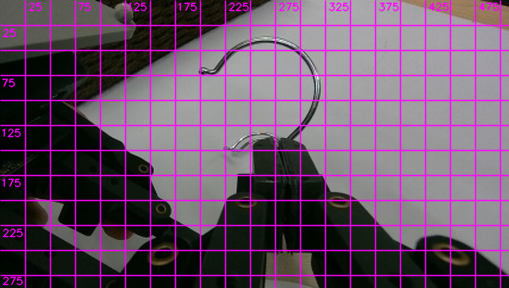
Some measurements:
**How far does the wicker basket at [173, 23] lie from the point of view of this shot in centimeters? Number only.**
31

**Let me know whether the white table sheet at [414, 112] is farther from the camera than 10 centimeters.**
Yes

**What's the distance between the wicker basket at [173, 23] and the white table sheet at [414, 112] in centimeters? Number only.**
27

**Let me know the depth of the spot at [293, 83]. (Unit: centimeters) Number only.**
27

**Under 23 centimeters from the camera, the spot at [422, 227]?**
Yes

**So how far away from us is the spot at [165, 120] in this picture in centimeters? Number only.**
26

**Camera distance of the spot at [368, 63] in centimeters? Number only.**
27

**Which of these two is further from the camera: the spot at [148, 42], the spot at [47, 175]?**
spot at [148, 42]

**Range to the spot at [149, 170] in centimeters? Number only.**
12

